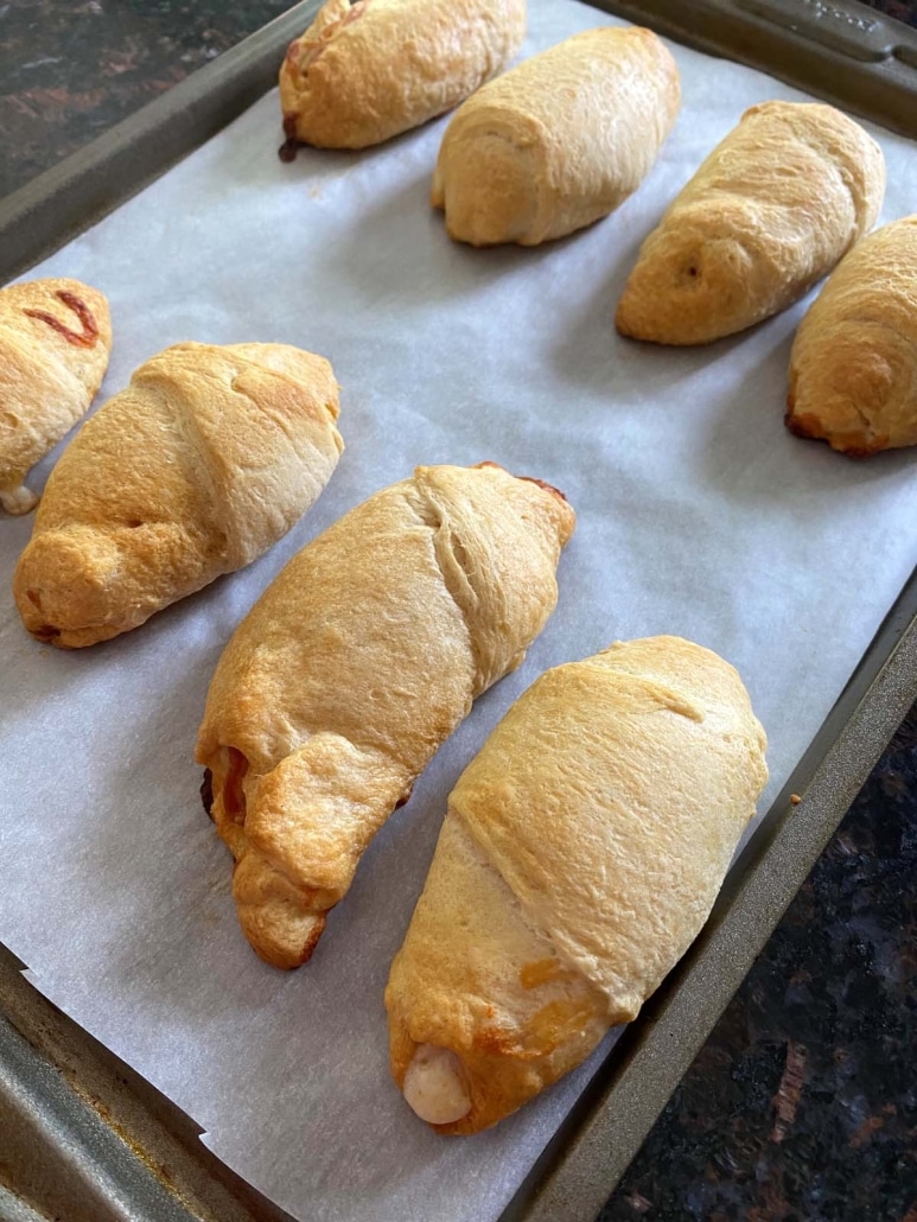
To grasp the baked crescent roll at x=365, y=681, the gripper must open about 5 centimeters.
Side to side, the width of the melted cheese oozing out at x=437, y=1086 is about 1 centimeter.
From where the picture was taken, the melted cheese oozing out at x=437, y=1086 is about 29 centimeters away.
